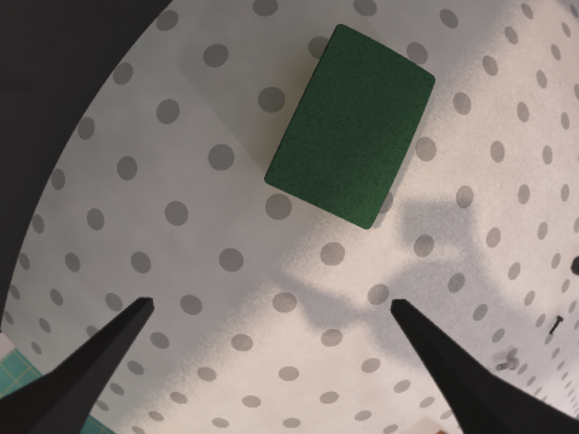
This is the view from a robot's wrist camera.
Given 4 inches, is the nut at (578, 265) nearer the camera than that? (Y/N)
N
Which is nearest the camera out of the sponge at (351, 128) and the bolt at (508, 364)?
the sponge
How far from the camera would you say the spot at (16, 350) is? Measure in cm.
31.8 centimeters
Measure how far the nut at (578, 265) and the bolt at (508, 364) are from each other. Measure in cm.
14.2 centimeters
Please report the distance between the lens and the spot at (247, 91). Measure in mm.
187 millimeters
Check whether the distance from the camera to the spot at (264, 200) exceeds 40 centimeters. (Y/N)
N
